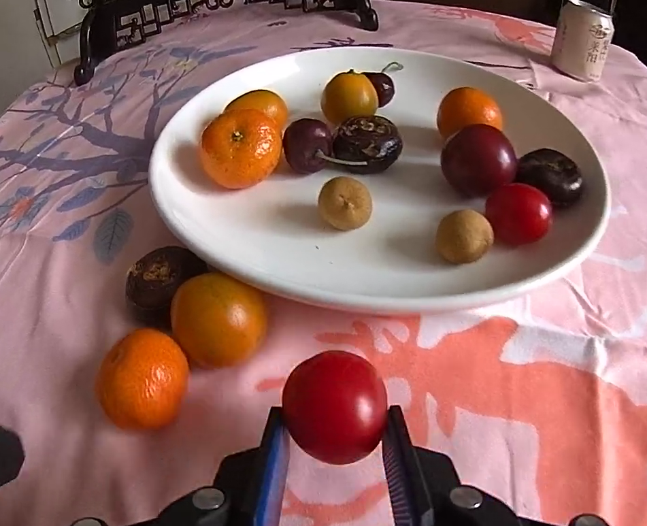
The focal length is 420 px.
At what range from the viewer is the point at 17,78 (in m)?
1.017

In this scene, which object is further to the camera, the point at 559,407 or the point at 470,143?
the point at 470,143

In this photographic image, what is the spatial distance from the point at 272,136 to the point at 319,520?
17.8 centimetres

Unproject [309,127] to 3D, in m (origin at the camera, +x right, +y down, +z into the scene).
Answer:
(-0.008, -0.073, 0.217)

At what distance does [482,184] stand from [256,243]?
115mm

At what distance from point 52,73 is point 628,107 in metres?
0.722

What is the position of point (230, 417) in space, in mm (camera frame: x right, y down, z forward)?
(-35, 57, 147)

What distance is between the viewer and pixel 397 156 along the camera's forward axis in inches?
9.05

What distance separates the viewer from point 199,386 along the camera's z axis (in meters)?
0.156

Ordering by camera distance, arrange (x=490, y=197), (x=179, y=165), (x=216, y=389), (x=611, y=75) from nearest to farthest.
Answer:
(x=216, y=389)
(x=490, y=197)
(x=179, y=165)
(x=611, y=75)

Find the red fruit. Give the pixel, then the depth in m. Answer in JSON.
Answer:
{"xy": [335, 416], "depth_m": 0.102}

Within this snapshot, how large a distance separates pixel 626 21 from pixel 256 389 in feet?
3.982

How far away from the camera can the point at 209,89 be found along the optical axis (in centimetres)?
26.2

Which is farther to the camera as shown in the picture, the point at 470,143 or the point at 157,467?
the point at 470,143

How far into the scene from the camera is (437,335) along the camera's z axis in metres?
0.166

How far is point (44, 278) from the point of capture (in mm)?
203

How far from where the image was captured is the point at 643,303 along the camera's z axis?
167 mm

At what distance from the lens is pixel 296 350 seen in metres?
0.166
